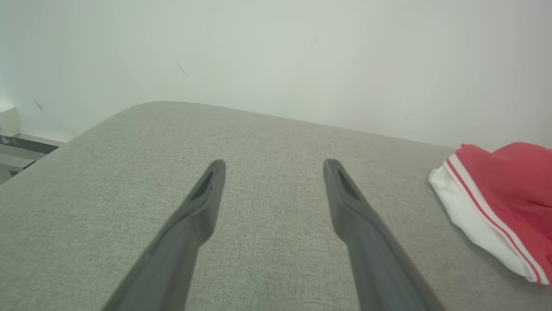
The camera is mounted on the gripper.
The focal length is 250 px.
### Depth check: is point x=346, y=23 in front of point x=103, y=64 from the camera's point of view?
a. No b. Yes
b.

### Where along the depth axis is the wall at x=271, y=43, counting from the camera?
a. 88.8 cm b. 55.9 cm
b.

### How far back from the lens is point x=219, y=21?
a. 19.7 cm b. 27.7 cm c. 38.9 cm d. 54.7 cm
d.

